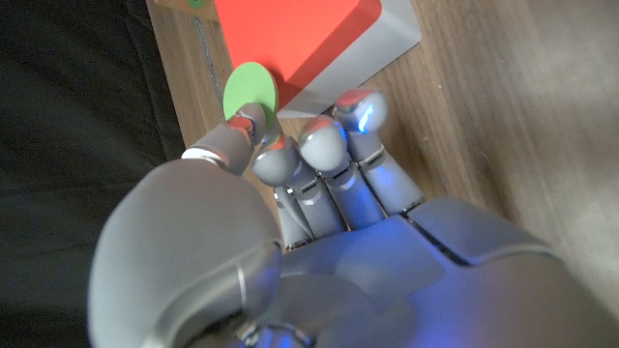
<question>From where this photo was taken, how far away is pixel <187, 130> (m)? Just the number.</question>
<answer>0.549</answer>
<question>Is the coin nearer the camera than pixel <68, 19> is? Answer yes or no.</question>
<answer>Yes</answer>
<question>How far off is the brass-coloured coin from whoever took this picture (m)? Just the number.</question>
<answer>Not in this picture</answer>
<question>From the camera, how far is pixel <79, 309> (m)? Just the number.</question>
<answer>0.412</answer>
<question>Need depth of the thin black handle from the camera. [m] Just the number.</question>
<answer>Not in this picture</answer>
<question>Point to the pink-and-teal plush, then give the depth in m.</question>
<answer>Not found</answer>
